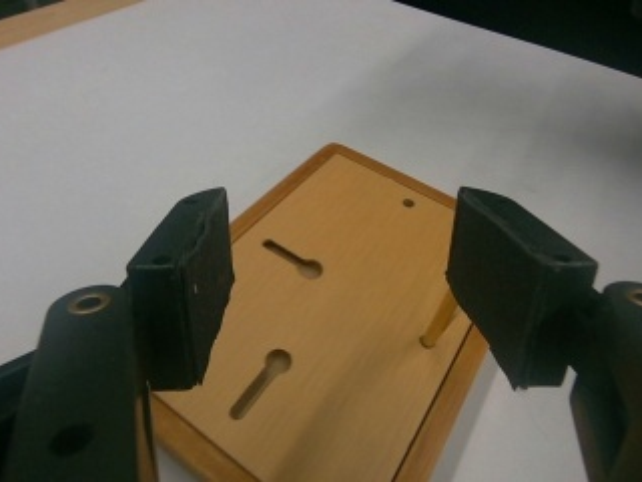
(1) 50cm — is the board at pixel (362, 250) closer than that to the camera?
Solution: Yep
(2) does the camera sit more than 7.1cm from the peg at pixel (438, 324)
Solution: Yep
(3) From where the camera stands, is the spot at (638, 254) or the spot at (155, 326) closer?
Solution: The spot at (155, 326)
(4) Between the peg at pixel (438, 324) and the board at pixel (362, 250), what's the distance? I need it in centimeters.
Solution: Approx. 5.3cm
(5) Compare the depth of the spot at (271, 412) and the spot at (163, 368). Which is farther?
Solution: The spot at (271, 412)
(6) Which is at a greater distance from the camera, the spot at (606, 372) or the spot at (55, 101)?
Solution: The spot at (55, 101)
